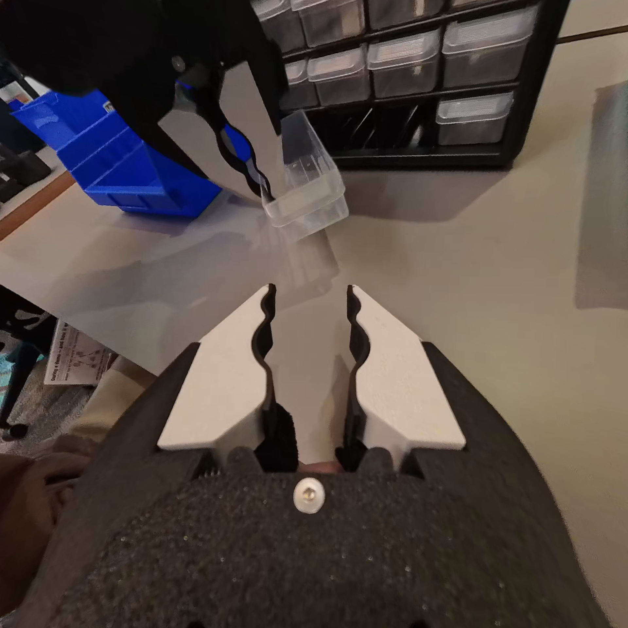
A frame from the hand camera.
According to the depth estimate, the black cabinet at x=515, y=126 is 8.5 in from the camera.
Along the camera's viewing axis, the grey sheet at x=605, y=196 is 8.0 in out.
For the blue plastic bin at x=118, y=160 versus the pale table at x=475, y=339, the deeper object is the blue plastic bin.
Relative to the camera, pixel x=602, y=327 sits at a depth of 6.1 in.
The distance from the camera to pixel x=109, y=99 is 5.5 in.
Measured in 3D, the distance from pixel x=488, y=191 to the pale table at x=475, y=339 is 6.1 in.
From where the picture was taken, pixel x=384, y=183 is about 11.4 in away.
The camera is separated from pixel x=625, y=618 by 4.0 in.
